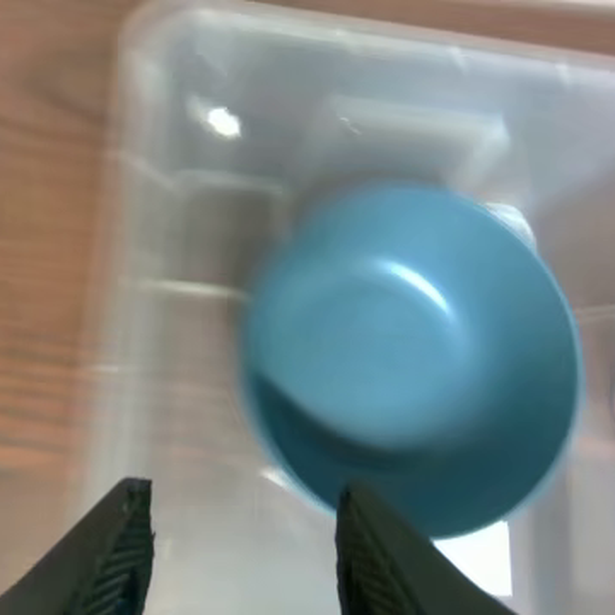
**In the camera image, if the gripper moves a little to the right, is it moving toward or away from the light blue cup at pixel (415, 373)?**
Toward

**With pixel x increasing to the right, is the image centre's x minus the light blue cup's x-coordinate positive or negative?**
Negative

